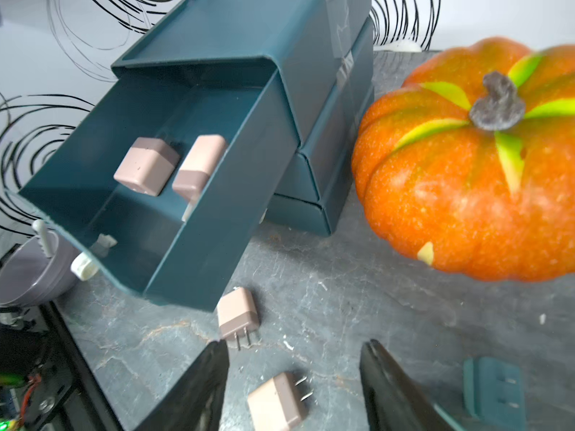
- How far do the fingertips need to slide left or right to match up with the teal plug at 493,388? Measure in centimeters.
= right 14.5
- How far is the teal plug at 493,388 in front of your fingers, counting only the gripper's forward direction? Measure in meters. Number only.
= 0.043
